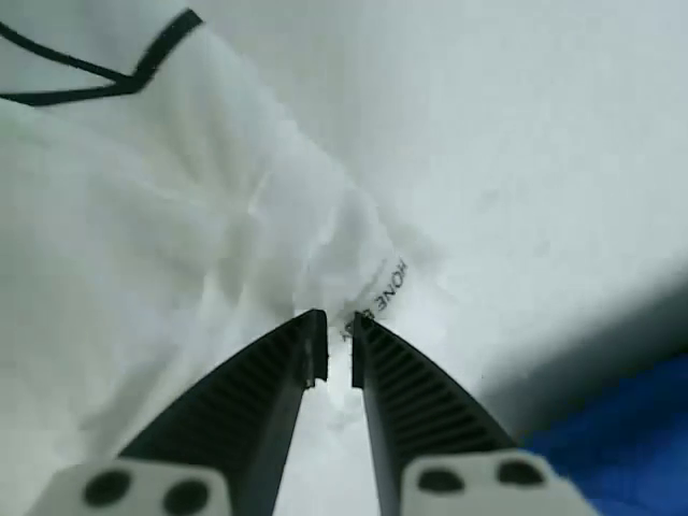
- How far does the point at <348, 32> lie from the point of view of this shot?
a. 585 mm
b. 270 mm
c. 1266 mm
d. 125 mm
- d. 125 mm
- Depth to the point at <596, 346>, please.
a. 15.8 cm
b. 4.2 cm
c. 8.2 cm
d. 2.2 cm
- a. 15.8 cm
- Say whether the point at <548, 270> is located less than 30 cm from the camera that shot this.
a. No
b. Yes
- b. Yes
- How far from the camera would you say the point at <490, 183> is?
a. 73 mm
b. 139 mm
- b. 139 mm
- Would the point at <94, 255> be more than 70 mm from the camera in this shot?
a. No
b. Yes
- b. Yes
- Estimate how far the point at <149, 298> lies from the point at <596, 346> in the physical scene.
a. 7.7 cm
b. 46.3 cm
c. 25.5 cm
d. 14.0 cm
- d. 14.0 cm
